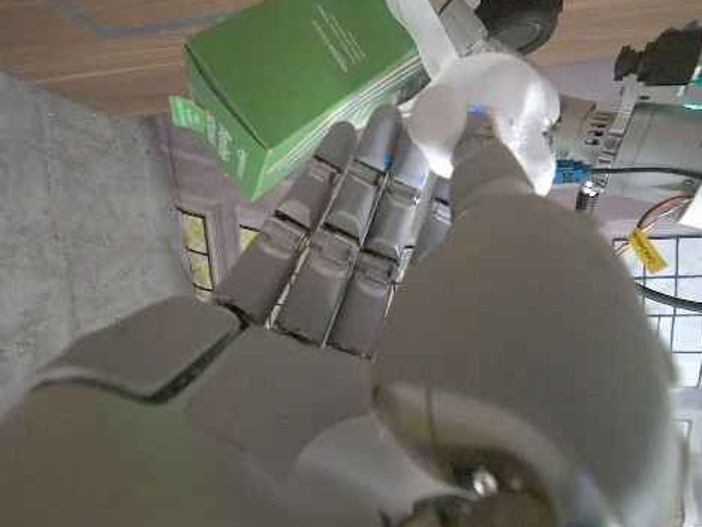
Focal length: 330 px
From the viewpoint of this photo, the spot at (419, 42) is 22.0 centimeters away.
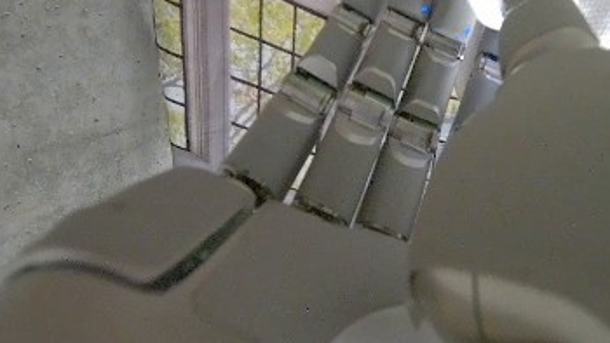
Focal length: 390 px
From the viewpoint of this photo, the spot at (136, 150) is 90.9 centimeters away.
